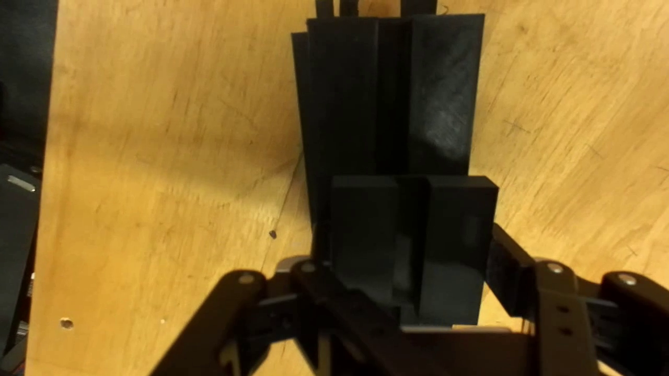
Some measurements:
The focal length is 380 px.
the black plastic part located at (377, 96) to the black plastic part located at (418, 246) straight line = 2.4 in.
